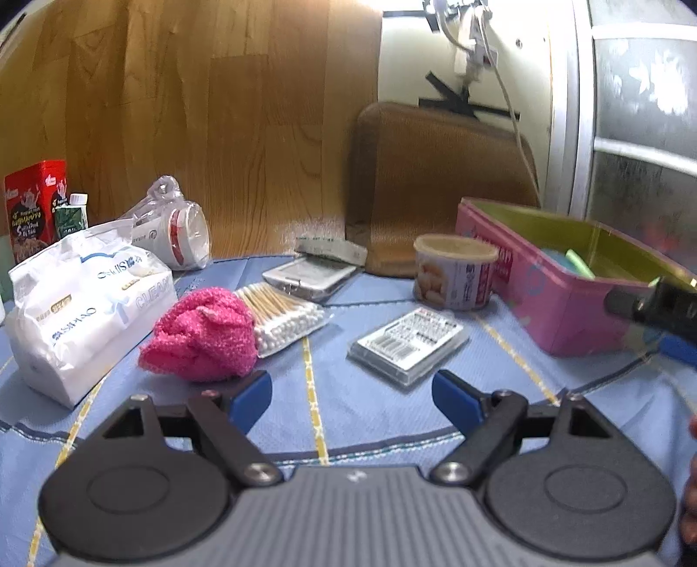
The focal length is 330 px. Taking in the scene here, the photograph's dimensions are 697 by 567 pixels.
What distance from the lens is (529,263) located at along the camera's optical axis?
0.26m

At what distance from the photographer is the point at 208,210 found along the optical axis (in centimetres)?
45.1

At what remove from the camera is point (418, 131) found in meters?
0.46

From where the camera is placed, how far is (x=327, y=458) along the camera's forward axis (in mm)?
150

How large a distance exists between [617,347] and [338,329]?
262 millimetres

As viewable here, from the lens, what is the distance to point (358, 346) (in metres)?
0.22

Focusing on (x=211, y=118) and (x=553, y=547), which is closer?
(x=553, y=547)

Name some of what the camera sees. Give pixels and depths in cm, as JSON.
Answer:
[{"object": "blue quilted cloth", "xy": [370, 406], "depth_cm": 18.4}, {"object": "small lidded round tub", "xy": [455, 273], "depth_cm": 28.4}, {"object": "barcode label", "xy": [405, 348], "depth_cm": 22.1}]

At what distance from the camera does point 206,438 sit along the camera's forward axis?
7.2cm

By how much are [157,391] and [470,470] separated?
0.19 metres

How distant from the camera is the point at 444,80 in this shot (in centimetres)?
45.6

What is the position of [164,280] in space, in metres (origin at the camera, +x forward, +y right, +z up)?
(0.256, -0.173, 0.018)

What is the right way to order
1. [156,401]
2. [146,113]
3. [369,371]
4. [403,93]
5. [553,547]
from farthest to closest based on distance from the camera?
[403,93], [146,113], [369,371], [156,401], [553,547]

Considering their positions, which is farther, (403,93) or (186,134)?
(403,93)

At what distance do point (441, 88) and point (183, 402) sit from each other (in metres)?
0.58

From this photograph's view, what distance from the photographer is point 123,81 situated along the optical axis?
315 mm

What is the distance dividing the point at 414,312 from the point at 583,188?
0.58 metres

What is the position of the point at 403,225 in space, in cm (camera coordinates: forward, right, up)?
(50.1, 7.3, 11.8)
